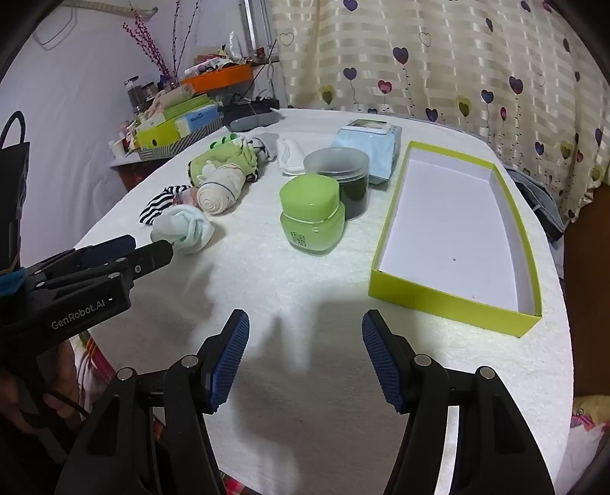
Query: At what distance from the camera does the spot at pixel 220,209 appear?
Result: About 269 mm.
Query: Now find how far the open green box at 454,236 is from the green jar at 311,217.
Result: Estimated: 156 mm.
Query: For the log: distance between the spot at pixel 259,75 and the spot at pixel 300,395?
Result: It's about 1070 mm.
